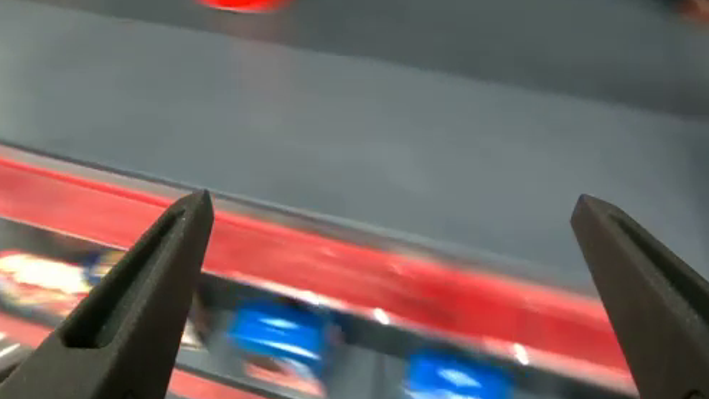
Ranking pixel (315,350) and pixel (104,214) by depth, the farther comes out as pixel (315,350).
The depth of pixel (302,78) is 335 millimeters.
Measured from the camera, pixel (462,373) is 474 millimeters away.
